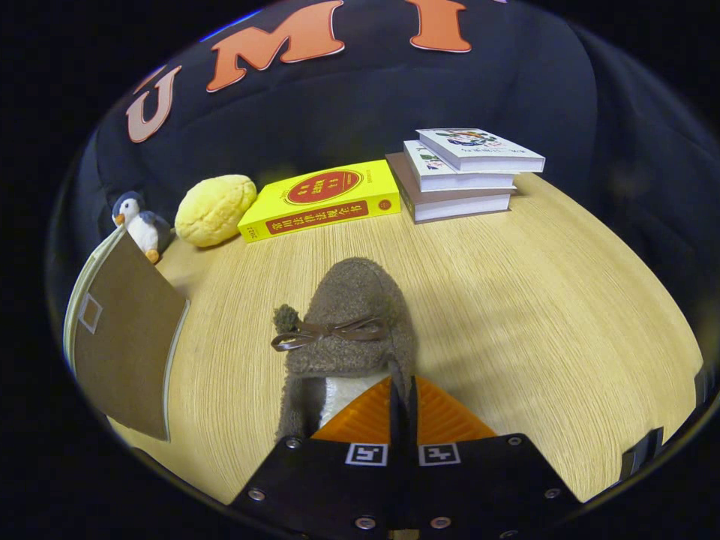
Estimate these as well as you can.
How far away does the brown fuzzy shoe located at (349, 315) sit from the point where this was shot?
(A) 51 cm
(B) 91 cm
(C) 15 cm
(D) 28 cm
C
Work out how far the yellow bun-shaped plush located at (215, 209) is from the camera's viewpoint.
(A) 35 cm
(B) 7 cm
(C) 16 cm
A
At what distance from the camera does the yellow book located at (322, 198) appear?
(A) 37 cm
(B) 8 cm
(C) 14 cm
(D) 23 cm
A
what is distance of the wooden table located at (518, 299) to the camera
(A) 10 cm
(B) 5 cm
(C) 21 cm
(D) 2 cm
C
